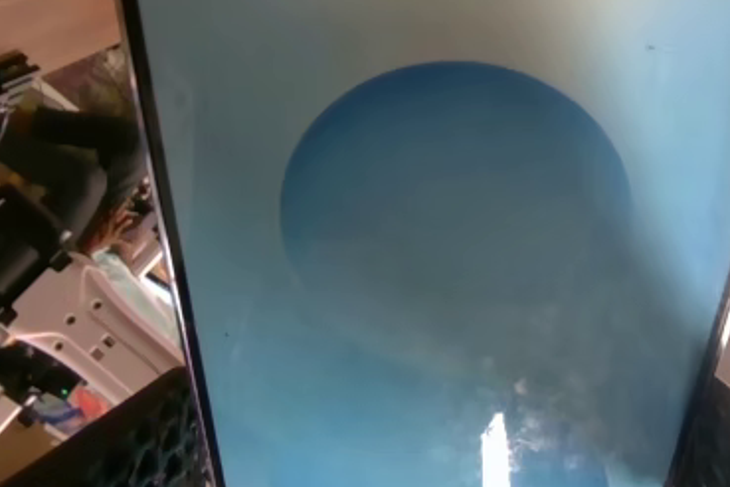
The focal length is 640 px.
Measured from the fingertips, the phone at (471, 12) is 5.8 centimeters away.
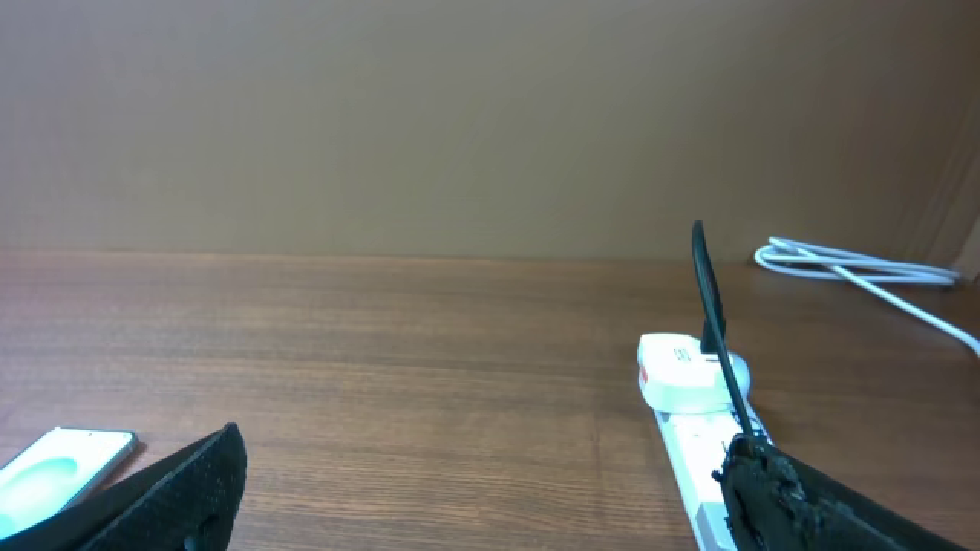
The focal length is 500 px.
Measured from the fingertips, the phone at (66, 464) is 36.4 centimeters away.
